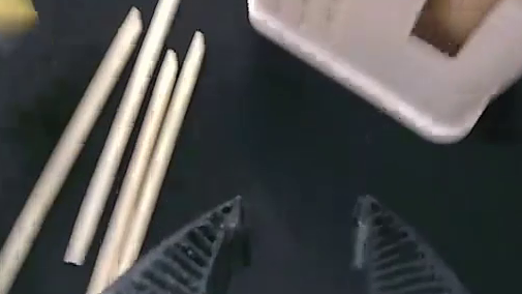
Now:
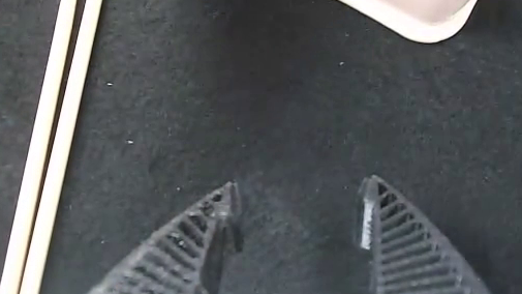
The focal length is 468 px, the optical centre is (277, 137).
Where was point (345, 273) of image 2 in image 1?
[352, 291]
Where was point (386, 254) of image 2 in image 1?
on the gripper
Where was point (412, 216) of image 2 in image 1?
on the gripper
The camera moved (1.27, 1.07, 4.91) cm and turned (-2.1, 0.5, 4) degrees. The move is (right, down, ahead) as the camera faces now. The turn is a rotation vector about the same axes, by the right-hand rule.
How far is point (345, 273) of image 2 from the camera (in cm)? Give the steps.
Match in image 1: (352, 291)
Lens distortion: small
With the camera's turn undone = (352, 291) rotated by (2.1, -0.5, -4) degrees = (357, 267)
Parallax in x = 357 - 345 = 12 px
Pixels from centre = 357 - 277 = 80 px
Depth = (focal length * move right - pixels from centre * move ahead) / parallax = (468 * 1.27 - 80 * 4.91) / 12 = (594.36 - 392.8) / 12 = 201.56 / 12 = 16.8 cm
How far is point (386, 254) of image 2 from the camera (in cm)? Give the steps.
Match in image 1: it moves with the camera, so can't triangulate
Depth: about 10.3 cm
